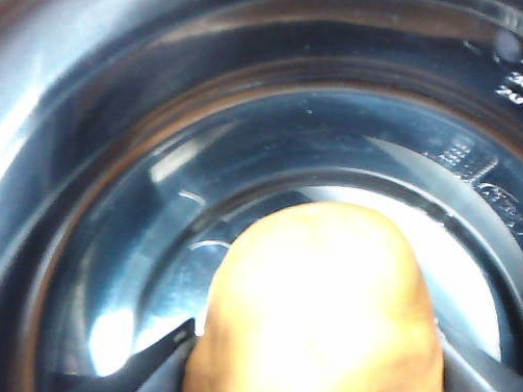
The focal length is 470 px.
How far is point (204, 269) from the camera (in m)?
0.169
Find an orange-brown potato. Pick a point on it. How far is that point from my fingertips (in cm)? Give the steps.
Where the fingertips would meet: at (310, 330), depth ~ 13.4 cm
Orange-brown potato: at (317, 355), depth ~ 8.8 cm
Ahead = object depth - fingertip depth = 8.8 - 13.4 = -4.6 cm
Right of the fingertips ~ 0.1 cm
Down from the fingertips ~ -0.4 cm
Distance = sqrt(ahead**2 + right**2 + down**2) = sqrt((-4.6)**2 + 0.1**2 + (-0.4)**2) = 4.6 cm
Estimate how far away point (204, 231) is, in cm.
16.9
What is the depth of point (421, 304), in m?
0.101
